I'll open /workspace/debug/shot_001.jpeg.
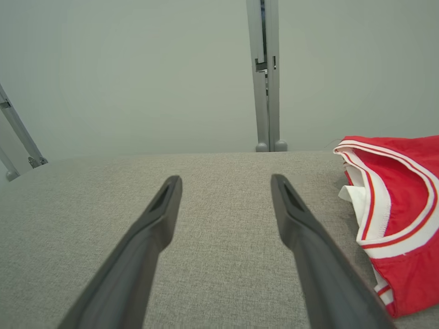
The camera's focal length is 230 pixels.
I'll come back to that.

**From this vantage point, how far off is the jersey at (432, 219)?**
Approximately 18.7 centimetres.

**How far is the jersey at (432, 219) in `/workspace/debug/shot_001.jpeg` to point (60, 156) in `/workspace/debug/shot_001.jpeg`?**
Approximately 101.5 centimetres.

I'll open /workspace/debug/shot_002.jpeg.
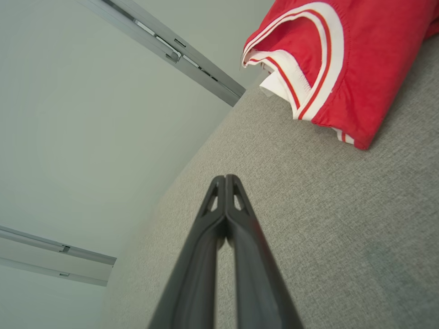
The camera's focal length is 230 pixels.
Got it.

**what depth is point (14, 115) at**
Approximately 58.5 centimetres.

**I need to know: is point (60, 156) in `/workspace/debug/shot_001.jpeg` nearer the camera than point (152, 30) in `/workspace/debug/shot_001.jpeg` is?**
No.

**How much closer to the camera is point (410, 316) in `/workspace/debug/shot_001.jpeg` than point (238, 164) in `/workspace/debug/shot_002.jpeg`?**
11.5 centimetres.

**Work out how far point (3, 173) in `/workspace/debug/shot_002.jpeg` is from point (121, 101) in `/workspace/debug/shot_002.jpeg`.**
Approximately 44.2 centimetres.

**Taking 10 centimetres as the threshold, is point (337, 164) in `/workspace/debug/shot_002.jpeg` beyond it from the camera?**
Yes.

